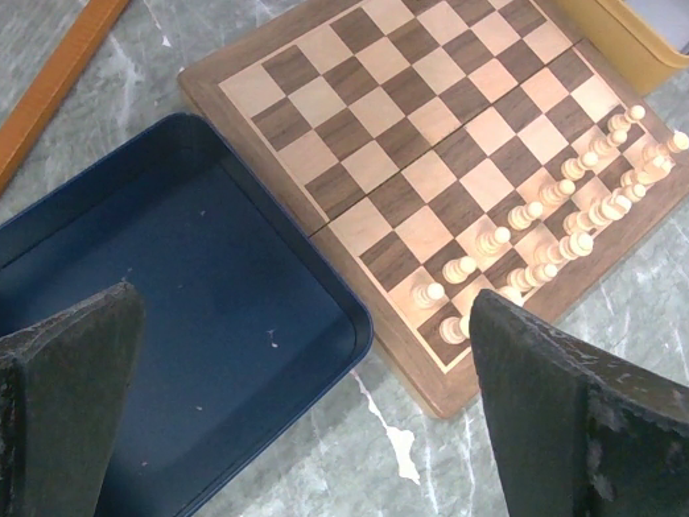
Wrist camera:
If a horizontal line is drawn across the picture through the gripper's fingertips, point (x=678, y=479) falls below it.
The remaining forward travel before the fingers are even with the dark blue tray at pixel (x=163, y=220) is 16.2cm.
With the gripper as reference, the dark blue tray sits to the left.
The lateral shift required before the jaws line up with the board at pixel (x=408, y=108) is 6.2cm right.
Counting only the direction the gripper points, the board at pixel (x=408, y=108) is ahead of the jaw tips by 24.4cm.
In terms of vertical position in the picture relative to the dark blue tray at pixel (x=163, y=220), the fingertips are further down.
